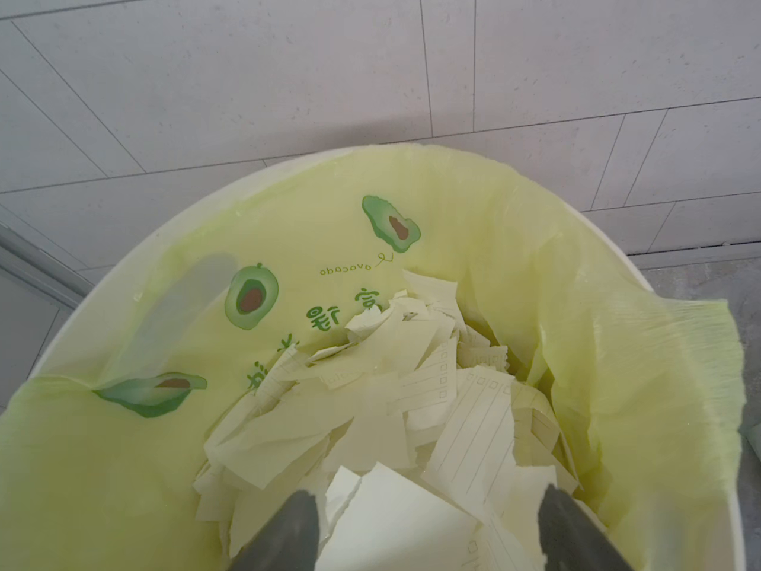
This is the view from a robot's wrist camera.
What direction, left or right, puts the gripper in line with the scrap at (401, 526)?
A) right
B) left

B) left

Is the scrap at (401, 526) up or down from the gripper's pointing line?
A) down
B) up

A) down

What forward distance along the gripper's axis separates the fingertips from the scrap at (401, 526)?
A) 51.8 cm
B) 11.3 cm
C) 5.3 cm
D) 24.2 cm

C) 5.3 cm

